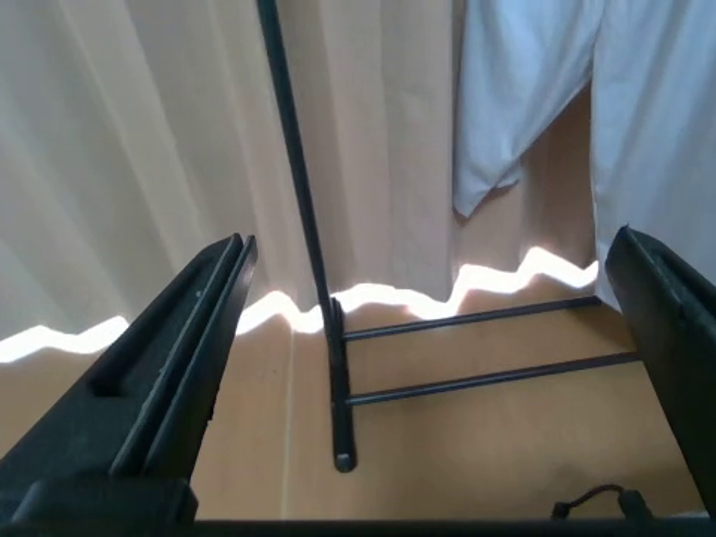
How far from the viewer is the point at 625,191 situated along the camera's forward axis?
2.149 ft

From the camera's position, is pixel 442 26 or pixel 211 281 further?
pixel 442 26

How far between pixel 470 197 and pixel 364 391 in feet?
1.41

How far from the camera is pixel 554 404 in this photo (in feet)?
2.88

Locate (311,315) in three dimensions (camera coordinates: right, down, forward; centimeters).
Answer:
(-10.4, 10.5, 111.7)

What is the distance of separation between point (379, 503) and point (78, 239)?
72.9cm

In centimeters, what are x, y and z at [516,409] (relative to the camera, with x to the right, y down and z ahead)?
(29.4, 26.1, 88.3)

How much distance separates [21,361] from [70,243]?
39.2 cm

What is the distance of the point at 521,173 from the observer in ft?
2.99

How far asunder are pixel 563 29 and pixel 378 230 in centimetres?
52.0

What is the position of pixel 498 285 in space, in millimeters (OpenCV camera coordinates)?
(327, 39, 1112)

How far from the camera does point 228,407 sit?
972 mm

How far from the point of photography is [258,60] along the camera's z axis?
760mm

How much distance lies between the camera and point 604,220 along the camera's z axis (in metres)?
0.71

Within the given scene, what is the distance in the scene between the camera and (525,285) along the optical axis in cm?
110.3

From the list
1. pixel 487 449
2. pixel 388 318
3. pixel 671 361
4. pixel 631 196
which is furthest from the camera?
pixel 388 318

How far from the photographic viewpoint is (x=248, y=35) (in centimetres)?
73.9

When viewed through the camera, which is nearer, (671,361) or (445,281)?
(671,361)

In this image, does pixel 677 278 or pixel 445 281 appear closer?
pixel 677 278

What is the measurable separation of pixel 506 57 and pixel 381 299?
0.59 meters

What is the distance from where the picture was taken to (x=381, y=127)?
888 millimetres

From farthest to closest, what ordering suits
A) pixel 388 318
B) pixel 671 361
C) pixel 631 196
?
pixel 388 318
pixel 631 196
pixel 671 361

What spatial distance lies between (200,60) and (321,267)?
37.6 cm
